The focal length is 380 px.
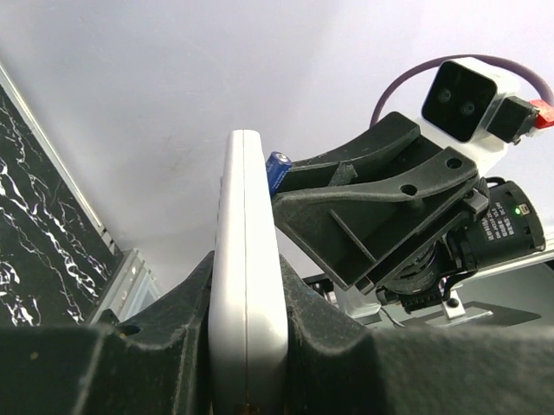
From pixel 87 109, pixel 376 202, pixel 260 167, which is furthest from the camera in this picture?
pixel 87 109

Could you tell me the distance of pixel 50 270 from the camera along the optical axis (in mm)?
559

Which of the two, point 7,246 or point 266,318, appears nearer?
point 266,318

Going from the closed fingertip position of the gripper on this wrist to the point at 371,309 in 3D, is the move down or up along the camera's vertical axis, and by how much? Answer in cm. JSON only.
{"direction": "down", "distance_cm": 12.1}

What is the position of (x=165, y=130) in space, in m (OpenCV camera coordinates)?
(-0.212, -0.147, 0.700)

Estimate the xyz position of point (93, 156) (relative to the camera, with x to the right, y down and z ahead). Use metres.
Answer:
(-0.367, -0.101, 0.723)

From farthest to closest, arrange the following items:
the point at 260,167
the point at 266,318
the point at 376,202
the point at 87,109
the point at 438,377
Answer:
the point at 87,109, the point at 376,202, the point at 260,167, the point at 266,318, the point at 438,377

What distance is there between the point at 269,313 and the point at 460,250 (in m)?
0.247

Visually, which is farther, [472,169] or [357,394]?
[472,169]

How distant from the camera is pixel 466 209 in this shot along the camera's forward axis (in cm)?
22.1

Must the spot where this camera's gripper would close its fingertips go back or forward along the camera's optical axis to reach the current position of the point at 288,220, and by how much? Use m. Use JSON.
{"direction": "forward", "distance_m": 0.026}

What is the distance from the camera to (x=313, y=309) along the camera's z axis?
86 millimetres

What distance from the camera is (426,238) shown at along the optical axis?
0.726ft

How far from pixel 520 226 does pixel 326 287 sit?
0.336 m

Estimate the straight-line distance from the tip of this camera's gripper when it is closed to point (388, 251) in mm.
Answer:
96

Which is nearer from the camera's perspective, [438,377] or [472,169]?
[438,377]

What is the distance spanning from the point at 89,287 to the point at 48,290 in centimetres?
9.9

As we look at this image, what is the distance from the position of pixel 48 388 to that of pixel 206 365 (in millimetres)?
55

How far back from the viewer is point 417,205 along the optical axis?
0.208m

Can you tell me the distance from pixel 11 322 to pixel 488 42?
33.03 inches

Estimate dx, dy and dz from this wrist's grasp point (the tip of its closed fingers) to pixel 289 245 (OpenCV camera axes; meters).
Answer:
(0.038, 0.065, 0.669)

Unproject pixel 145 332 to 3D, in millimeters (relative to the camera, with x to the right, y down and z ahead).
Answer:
(-25, 23, 68)

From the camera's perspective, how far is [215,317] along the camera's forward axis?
0.077 m

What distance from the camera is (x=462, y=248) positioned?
11.04 inches

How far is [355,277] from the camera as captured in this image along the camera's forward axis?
8.41 inches

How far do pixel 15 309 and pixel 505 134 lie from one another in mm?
574

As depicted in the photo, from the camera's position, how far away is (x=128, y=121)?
69.2 centimetres
